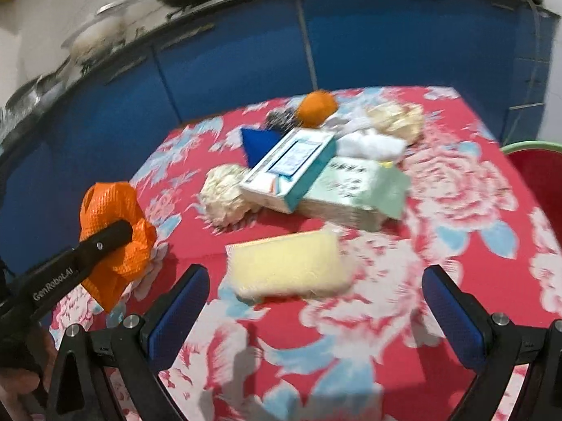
**Question:** If a robot asked for the leftmost of the orange wrapper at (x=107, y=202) and the yellow sponge picked the orange wrapper, did it make a mistake?
Options: no | yes
**Answer:** no

**Question:** Moving from the orange wrapper to the yellow sponge, does the horizontal pixel coordinate increase?
Options: no | yes
**Answer:** yes

